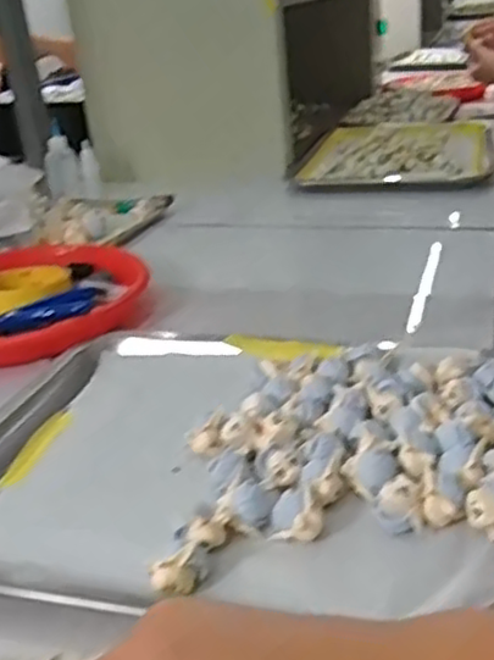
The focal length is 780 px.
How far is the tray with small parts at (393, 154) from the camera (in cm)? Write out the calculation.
Opposite edges: (304, 161), (493, 154)
Actual size ≈ 27.3 cm
Size in pixels = √((493 - 304)² + (161 - 154)²) = 189 px
Distance from the camera = focal length · actual size / size in pixels = 780 · 27.3 / 189 = 112.7 cm
